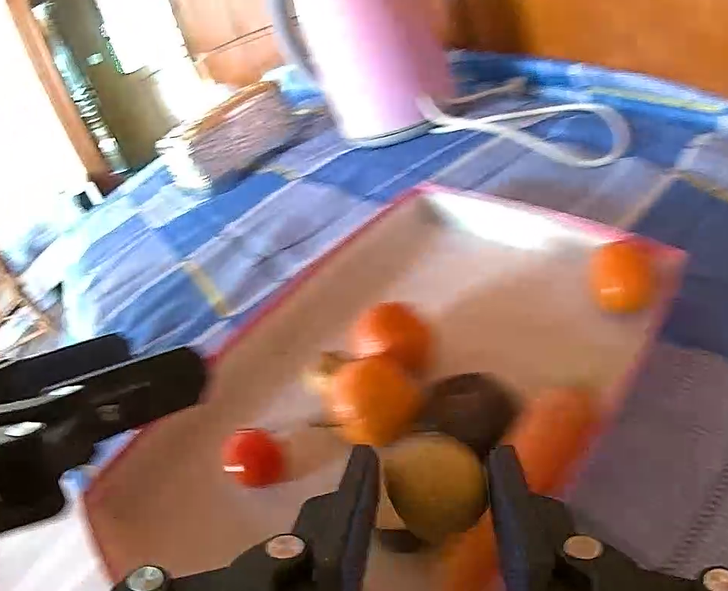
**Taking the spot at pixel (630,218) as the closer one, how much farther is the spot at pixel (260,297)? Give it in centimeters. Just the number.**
6.7

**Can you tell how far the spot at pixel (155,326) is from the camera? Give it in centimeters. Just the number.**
37.0

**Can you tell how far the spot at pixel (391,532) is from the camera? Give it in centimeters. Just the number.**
16.2

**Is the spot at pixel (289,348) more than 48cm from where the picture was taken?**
No.

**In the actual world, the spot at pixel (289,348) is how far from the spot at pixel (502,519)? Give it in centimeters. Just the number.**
20.9

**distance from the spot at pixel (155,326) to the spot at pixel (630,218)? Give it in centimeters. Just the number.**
37.5

